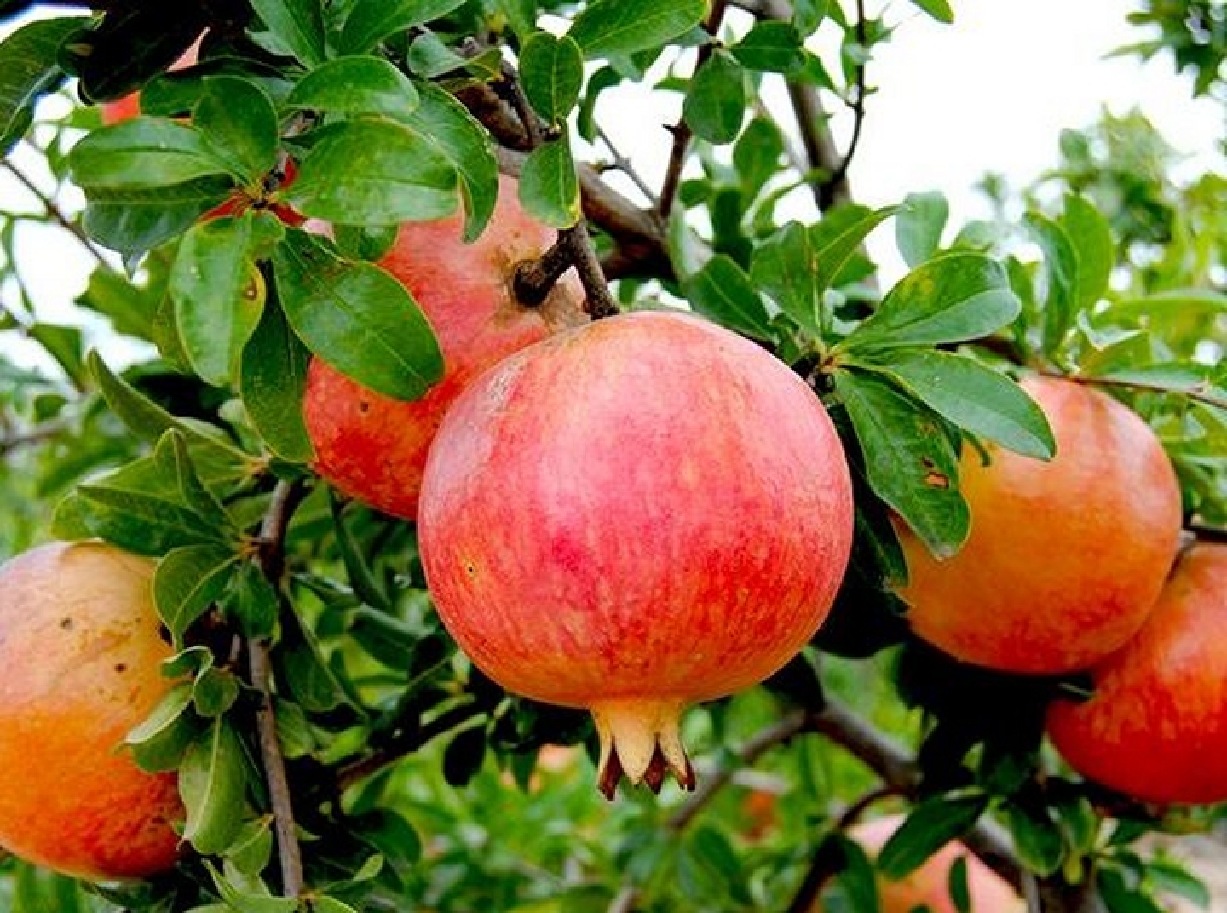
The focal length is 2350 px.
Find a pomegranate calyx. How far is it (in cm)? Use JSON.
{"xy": [641, 743], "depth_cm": 49.7}
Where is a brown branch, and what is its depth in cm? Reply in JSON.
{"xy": [264, 694], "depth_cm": 59.3}
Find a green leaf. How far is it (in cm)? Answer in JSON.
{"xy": [970, 397], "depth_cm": 54.4}
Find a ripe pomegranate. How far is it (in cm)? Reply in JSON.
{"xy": [636, 527], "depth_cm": 47.1}
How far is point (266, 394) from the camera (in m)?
0.515
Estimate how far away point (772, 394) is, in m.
0.493
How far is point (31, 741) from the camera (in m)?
0.576
